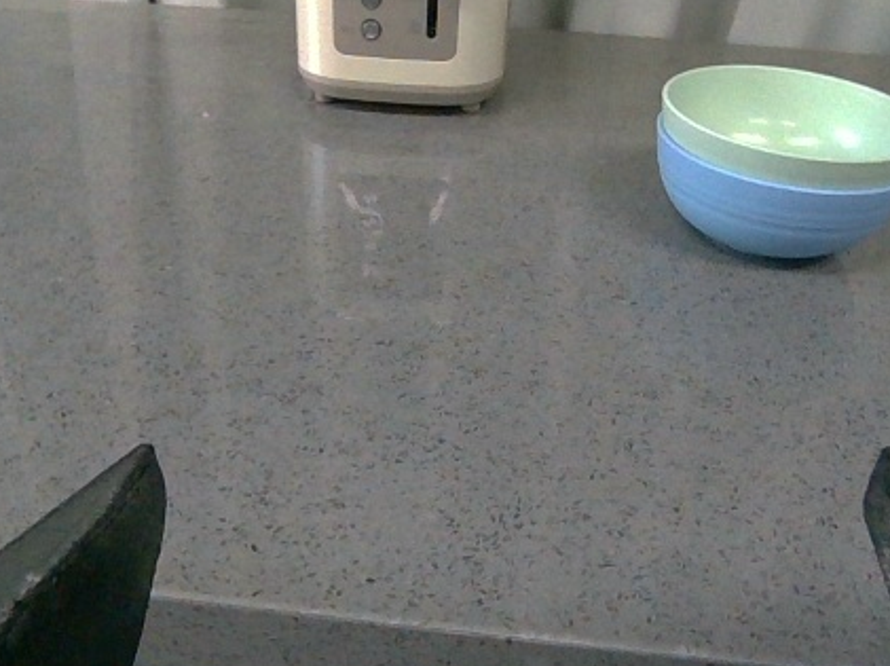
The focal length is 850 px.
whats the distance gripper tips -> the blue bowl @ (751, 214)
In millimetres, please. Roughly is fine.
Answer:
about 352 millimetres
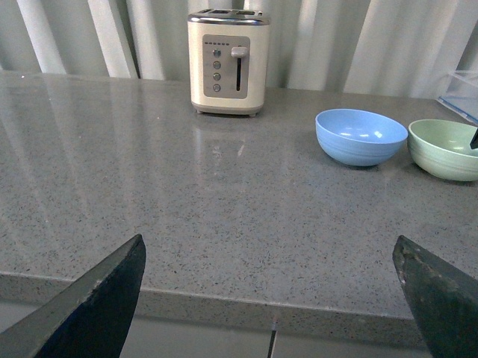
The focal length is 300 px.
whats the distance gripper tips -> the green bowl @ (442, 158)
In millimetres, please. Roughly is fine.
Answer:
about 396 millimetres
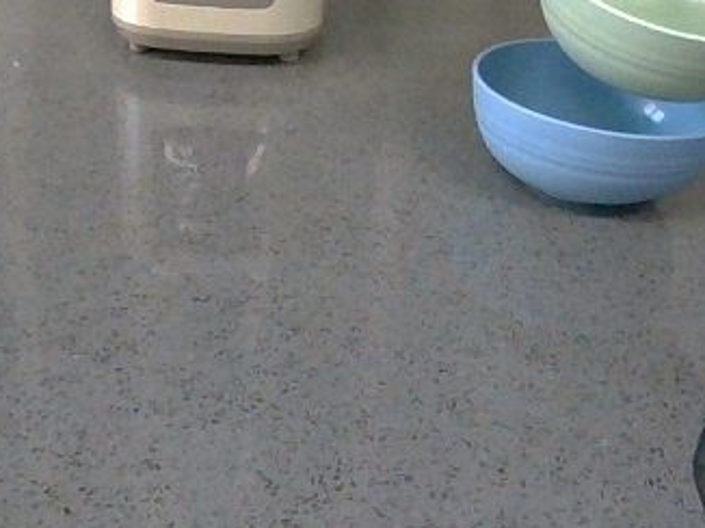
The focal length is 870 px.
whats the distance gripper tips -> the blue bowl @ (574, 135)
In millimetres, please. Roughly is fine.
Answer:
about 341 millimetres
